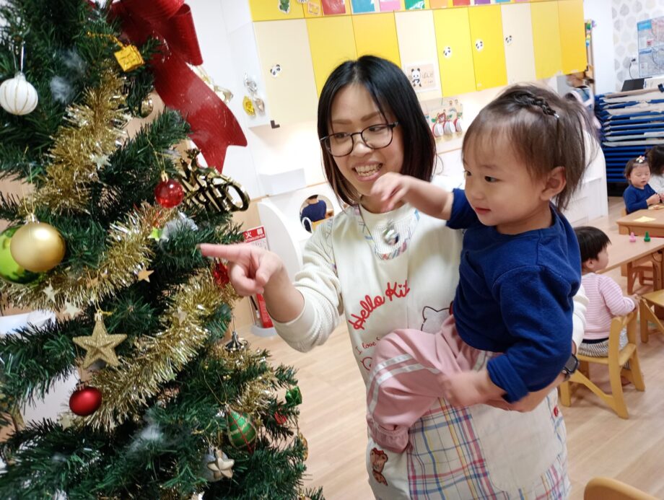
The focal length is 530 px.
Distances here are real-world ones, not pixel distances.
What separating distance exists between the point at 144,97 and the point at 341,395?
2.65 m

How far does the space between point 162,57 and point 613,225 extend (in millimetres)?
5962

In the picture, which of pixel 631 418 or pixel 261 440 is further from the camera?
pixel 631 418

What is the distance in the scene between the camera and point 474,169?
3.16 ft

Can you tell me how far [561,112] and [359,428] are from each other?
7.59 ft

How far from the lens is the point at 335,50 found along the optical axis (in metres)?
4.32

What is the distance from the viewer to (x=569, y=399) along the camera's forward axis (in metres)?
2.88

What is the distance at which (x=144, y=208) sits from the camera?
832 millimetres

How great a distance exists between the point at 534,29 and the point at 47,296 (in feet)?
20.1

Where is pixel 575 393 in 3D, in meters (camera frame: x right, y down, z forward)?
(1.38, 0.81, 3.01)

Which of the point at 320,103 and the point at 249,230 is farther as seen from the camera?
the point at 249,230

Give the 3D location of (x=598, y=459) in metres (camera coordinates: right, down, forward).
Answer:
(1.21, 0.95, 2.41)

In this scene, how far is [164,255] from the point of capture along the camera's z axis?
2.74 feet

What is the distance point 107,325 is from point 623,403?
2730 millimetres

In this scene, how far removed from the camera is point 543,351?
88 centimetres

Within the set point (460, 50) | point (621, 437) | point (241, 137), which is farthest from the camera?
point (460, 50)

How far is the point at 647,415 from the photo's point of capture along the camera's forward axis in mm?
2695

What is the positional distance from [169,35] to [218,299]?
44cm

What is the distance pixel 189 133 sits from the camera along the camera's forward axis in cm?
90

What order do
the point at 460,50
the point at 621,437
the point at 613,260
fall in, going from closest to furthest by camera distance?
the point at 621,437
the point at 613,260
the point at 460,50

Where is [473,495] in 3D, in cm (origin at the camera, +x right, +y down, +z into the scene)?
(28, 48, 105)

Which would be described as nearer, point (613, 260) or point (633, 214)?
point (613, 260)

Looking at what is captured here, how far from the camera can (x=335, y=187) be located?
4.03 ft
